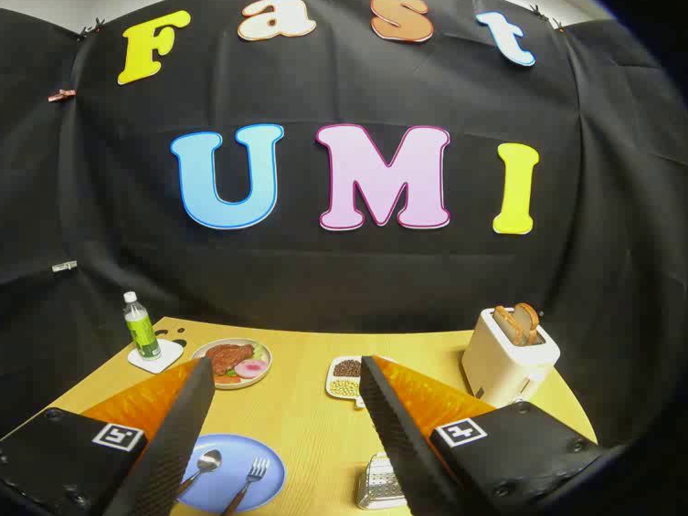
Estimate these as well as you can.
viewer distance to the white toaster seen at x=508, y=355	45.3cm.
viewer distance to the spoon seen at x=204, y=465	33.1cm.
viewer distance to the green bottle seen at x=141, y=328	58.2cm.
